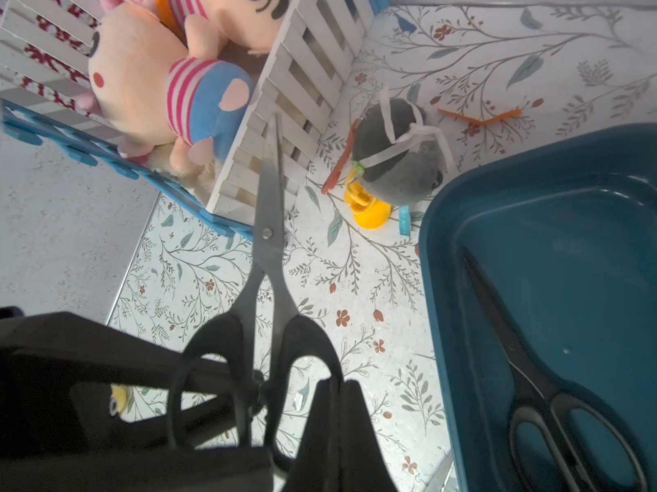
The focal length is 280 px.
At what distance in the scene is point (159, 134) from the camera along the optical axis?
0.980 feet

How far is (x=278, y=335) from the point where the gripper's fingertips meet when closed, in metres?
0.035

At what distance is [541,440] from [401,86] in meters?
0.327

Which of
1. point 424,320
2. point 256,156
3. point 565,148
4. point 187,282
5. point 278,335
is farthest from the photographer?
point 187,282

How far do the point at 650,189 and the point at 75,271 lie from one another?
29.60 inches

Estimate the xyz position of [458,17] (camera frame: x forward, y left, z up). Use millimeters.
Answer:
(287, -139, 228)

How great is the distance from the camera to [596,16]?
0.745ft

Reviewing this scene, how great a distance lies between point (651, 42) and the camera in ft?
0.675

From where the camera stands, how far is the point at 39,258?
1.544 ft

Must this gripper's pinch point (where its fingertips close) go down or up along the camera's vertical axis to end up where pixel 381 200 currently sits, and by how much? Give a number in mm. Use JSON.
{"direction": "up", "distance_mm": 90}

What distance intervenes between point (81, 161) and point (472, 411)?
402 millimetres

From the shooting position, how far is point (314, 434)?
0.071 metres

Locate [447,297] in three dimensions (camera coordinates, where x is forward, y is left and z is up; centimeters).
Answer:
(22.6, -9.9, -4.0)

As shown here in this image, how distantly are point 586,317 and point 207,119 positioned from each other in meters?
0.356

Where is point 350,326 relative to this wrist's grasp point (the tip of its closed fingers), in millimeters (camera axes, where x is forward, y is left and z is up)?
(194, -20, -30)

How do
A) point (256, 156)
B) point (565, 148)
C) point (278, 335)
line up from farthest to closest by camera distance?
point (256, 156) > point (565, 148) > point (278, 335)

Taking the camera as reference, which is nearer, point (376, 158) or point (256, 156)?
point (376, 158)

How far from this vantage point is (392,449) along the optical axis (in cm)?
25.4

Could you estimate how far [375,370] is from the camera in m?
0.271

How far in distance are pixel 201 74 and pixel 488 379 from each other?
0.356 meters

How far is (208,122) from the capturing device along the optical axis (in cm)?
27.3

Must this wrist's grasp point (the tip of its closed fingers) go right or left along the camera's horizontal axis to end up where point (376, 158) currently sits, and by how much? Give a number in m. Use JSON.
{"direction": "right", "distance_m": 0.036}

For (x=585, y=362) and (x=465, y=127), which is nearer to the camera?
(x=585, y=362)

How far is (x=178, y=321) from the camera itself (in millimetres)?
423

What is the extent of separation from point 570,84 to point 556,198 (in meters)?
0.097

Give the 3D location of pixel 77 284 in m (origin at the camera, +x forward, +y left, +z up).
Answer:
(0.514, 0.455, -0.065)
